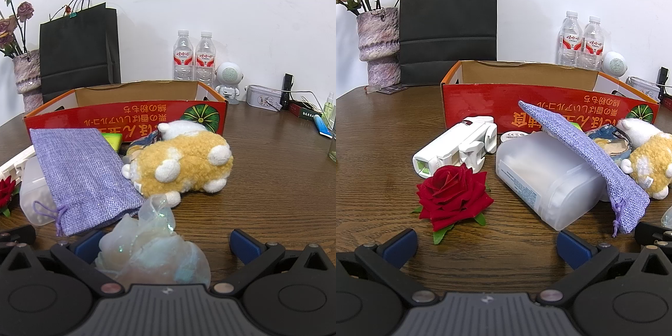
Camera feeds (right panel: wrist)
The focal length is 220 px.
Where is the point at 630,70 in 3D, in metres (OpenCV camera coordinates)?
(0.430, -0.330, 0.592)

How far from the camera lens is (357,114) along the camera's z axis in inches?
14.34

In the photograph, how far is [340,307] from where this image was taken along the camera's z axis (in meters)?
0.04

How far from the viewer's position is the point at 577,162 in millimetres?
165

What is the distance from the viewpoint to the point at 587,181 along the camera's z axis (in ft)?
0.50

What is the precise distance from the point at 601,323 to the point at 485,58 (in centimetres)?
55.0

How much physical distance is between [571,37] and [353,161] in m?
0.58

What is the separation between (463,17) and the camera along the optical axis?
0.43 meters

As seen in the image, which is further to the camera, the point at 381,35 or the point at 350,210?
the point at 381,35

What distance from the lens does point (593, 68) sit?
551 millimetres

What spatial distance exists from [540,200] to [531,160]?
3.3 centimetres

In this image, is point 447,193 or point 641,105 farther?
point 641,105

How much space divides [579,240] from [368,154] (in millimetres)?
261

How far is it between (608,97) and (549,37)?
0.41 metres

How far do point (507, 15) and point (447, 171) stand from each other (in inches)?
22.62

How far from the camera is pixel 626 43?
1.770ft

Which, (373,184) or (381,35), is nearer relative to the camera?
(373,184)

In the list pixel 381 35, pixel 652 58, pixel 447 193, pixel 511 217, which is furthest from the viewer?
pixel 652 58

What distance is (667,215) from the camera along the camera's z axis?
169mm

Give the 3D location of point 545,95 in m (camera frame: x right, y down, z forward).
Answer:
(0.052, -0.091, 0.260)

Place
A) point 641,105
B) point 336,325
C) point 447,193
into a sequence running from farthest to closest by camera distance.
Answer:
point 641,105, point 447,193, point 336,325

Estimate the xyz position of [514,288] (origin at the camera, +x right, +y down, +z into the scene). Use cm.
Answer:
(0.8, 7.6, 12.4)

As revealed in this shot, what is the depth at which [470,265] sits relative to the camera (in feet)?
0.45
